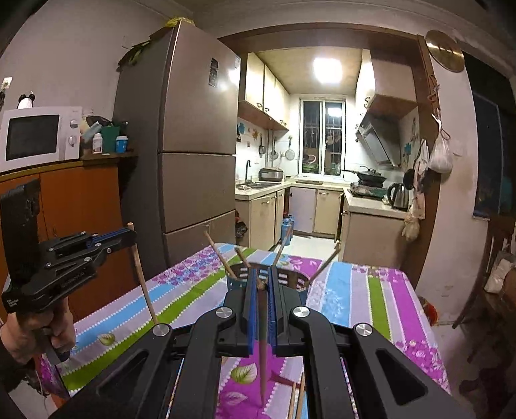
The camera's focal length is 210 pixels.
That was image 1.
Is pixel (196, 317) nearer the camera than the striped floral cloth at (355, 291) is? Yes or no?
yes
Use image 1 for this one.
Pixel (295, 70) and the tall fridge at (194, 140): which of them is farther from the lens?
Farther: pixel (295, 70)
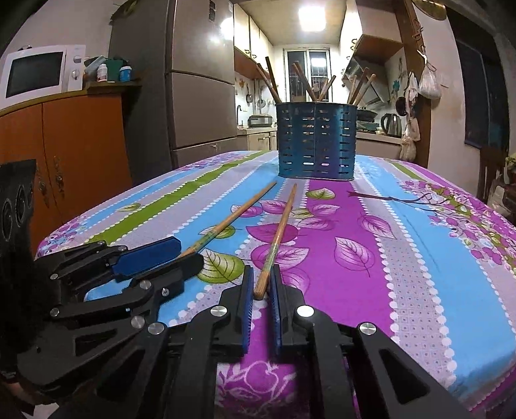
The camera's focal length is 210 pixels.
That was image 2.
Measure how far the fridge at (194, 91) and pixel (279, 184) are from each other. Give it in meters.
Around 0.774 metres, point to point.
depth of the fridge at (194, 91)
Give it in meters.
0.815 metres, roughly.
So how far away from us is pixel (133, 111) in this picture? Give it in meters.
Somewhere near 0.811 metres.
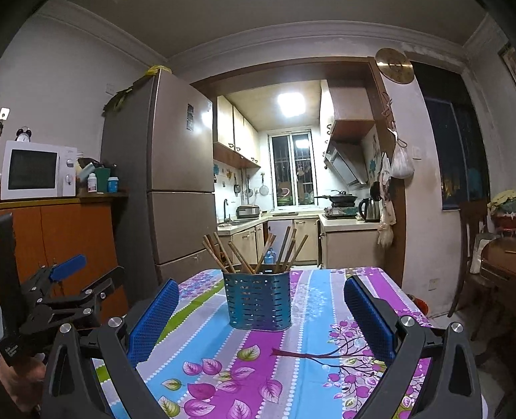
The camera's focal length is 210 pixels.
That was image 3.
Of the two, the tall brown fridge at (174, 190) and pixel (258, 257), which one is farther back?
Pixel (258, 257) is further away.
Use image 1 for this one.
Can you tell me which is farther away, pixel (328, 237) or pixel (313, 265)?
That's pixel (328, 237).
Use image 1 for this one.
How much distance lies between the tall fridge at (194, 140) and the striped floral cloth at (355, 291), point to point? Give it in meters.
My estimate is 0.899 metres.
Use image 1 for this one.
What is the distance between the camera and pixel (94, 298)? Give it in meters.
Around 0.680 metres.
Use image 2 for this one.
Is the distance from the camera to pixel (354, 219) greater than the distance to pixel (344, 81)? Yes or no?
no
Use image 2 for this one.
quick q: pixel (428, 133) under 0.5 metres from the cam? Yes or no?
no
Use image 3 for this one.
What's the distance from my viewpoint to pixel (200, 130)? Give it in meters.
It's about 1.232 metres away.
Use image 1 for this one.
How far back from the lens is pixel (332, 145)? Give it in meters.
Approximately 3.238 metres.
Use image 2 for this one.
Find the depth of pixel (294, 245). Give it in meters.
0.168 metres, roughly.
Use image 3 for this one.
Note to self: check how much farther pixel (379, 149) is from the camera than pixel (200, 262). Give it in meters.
I'd say 0.379 metres.
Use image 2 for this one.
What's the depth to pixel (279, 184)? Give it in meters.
About 0.339 metres from the camera.
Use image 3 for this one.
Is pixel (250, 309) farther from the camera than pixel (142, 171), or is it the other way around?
Pixel (142, 171) is deeper.
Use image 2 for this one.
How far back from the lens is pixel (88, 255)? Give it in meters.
I'd estimate 0.115 metres.
